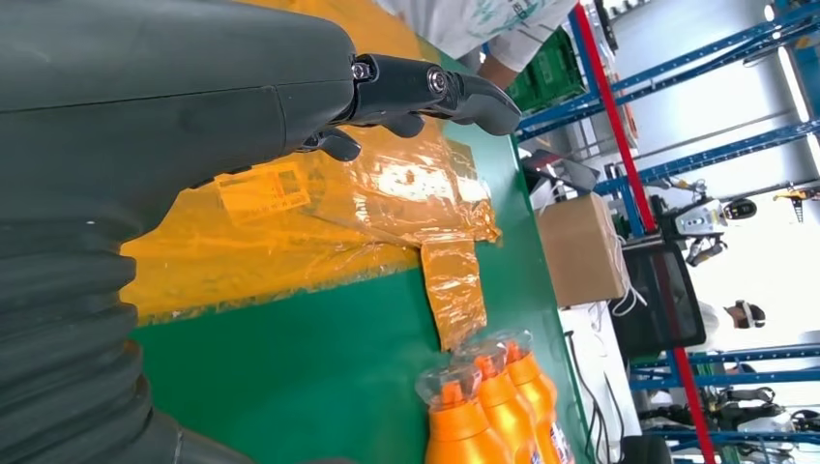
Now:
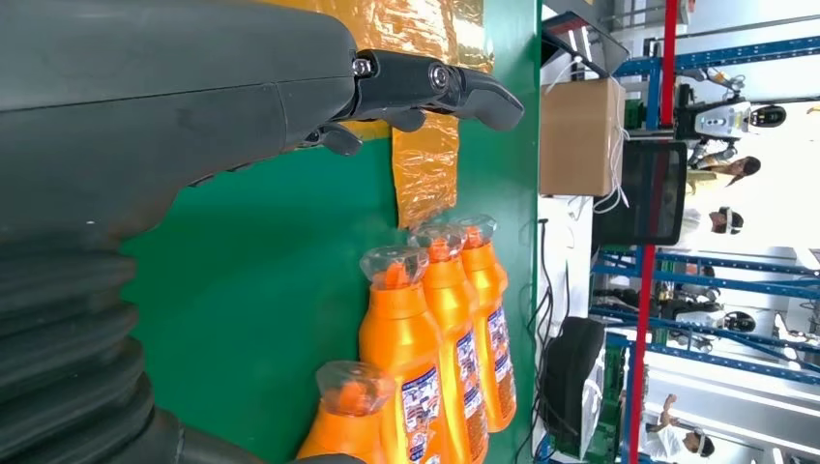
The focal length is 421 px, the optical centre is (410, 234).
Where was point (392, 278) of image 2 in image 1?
[449, 396]
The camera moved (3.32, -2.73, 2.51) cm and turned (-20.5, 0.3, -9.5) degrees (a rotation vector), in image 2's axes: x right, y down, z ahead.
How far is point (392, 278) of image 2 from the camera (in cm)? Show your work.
Same point in image 1: (449, 396)
Lens distortion: small
Without the rotation = (449, 396) rotated by (20.5, -0.3, 9.5) degrees = (431, 242)
Parallax in x = 431 - 392 = 39 px
Pixels from centre = 431 - 410 = 21 px
Depth = (focal length · move right - pixels from centre · move ahead) / parallax = (421 · 3.32 - 21 · 2.51) / 39 = (1397.72 - 52.71) / 39 = 1345.01 / 39 = 34.5 cm
